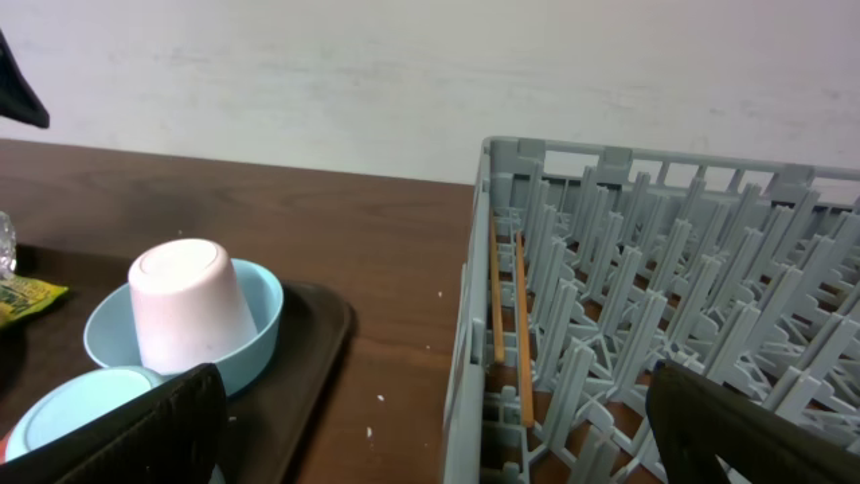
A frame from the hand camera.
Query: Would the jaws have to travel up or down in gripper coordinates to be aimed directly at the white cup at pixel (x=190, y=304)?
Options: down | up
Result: down
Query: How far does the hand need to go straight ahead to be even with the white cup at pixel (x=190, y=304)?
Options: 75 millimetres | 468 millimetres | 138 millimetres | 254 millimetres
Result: 138 millimetres
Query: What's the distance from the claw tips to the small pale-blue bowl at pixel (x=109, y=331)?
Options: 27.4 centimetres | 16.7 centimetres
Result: 27.4 centimetres
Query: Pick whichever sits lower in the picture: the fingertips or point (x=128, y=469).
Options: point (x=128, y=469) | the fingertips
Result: point (x=128, y=469)
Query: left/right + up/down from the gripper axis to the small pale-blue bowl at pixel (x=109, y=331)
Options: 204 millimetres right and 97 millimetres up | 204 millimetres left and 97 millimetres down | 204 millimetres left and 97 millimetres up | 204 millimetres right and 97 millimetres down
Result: 204 millimetres left and 97 millimetres down
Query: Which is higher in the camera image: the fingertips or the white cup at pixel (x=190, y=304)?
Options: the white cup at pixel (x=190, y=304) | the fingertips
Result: the white cup at pixel (x=190, y=304)
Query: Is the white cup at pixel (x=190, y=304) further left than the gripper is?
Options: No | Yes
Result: Yes
